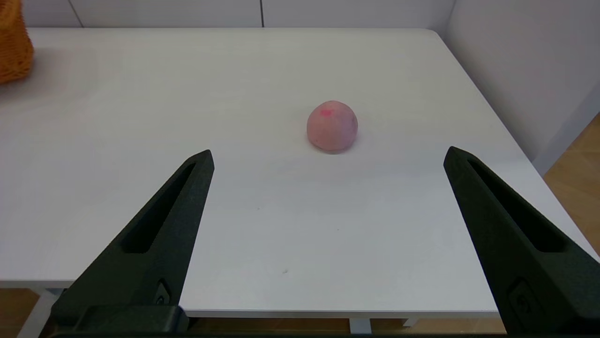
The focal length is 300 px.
The width of the peach at x=332, y=125 is 6.2 cm.
From the lens, the peach at x=332, y=125 is about 35.7 cm away.
